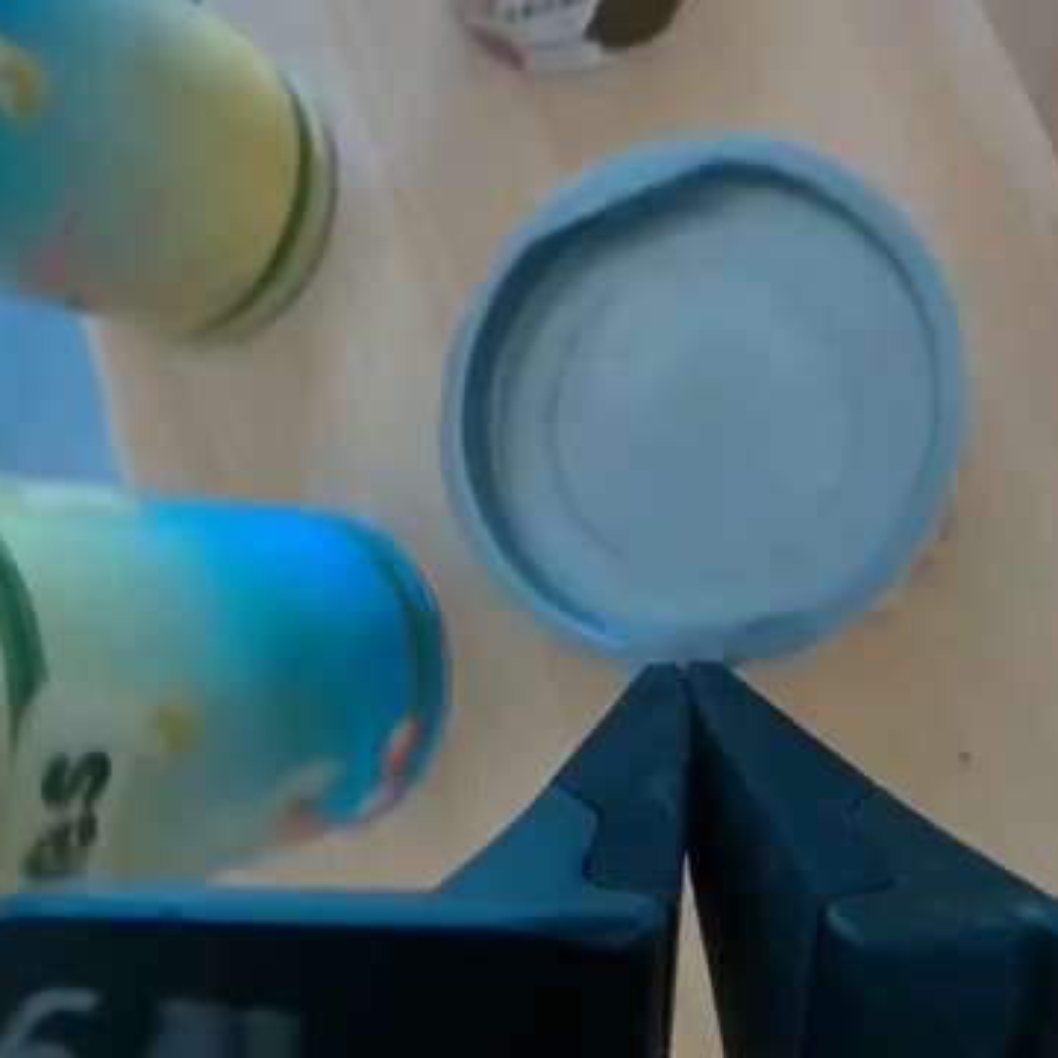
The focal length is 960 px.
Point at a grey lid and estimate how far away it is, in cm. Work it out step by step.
Position in the image: (703, 386)
Opposite edges: (445, 399), (959, 399)
Size in the image = 959 − 445 = 514 px
Actual size ≈ 6.3 cm
Distance from the camera = focal length × actual size / size in the image = 960 × 6.3 / 514 = 11.8 cm
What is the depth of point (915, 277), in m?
0.11
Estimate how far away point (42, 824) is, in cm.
10.9
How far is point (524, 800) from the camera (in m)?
0.18
